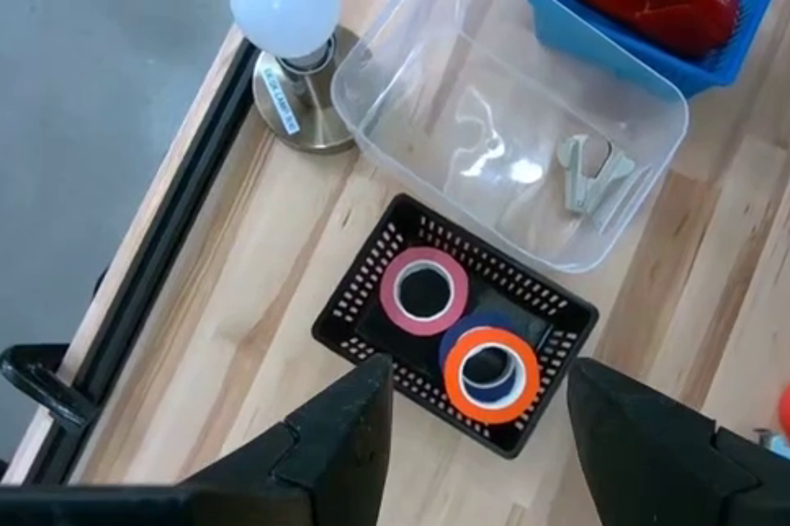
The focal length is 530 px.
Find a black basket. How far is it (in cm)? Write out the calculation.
Pixel: (360, 307)
Edges: (354, 263), (556, 387)
Apparent size = sqrt((556 - 354)**2 + (387 - 263)**2) = 237 px
Actual size ~ 15.5 cm
Distance = focal length * actual size / apparent size = 530 * 15.5 / 237 = 34.7 cm
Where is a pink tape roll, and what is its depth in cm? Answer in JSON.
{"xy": [426, 291], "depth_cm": 37.8}
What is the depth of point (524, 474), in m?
0.38
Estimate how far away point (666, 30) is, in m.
0.37
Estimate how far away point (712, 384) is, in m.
0.39
